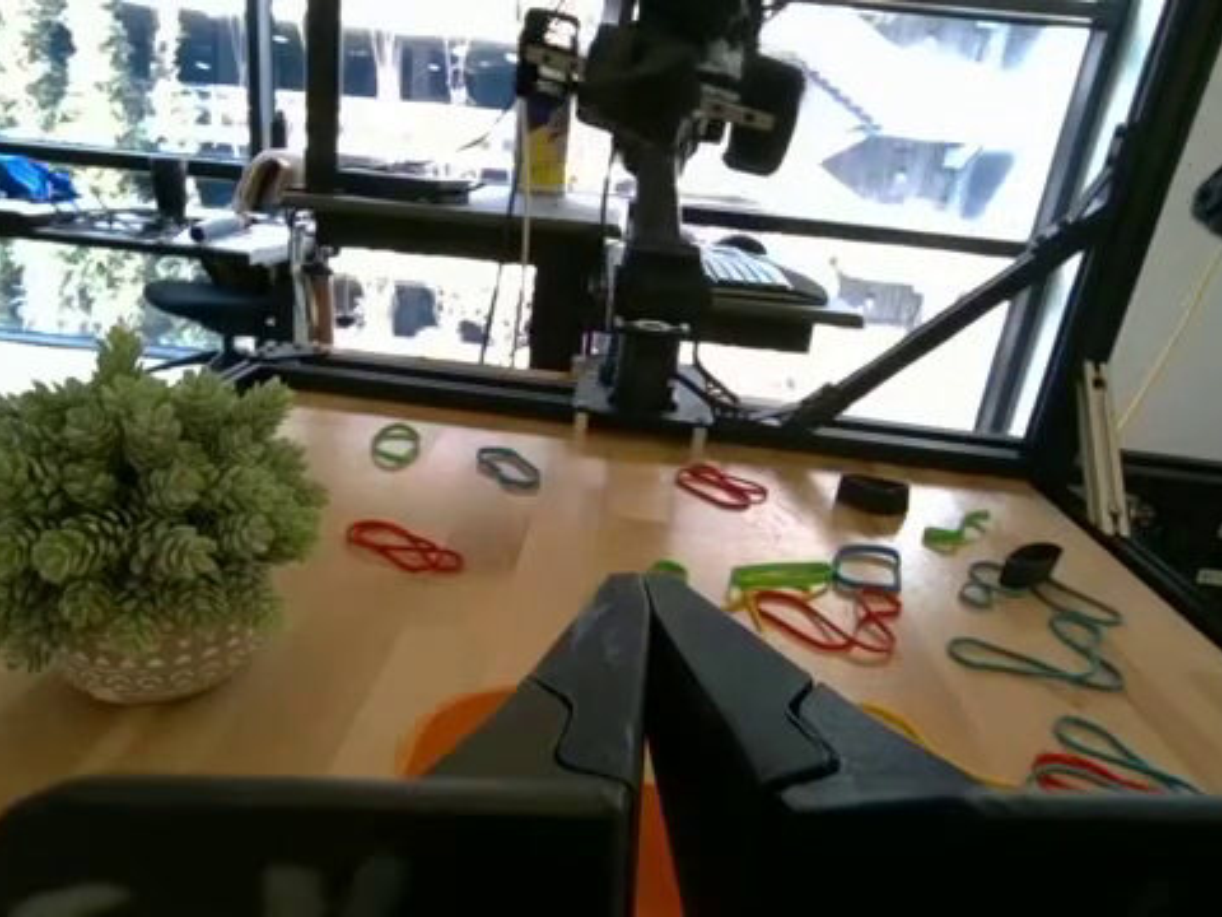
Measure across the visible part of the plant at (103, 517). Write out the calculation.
Real span ≈ 10.5 cm
Opposite edges: (56, 385), (149, 646)
Apparent span = √((149 − 56)² + (646 − 385)²) = 277 px
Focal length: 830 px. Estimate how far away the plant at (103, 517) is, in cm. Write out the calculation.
Depth = focal length × real span / apparent span = 830 × 10.5 / 277 = 31.5 cm
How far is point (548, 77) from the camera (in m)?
0.537
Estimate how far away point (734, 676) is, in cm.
7.5
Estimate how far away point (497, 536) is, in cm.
53.6
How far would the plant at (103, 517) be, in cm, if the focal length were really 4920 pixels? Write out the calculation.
Depth = focal length × real span / apparent span = 4920 × 10.5 / 277 = 186.5 cm
